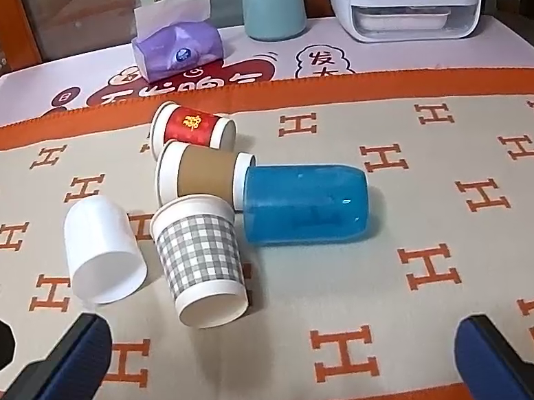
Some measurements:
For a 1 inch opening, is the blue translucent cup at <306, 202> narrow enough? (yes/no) No
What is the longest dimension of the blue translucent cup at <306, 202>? 4.0 inches
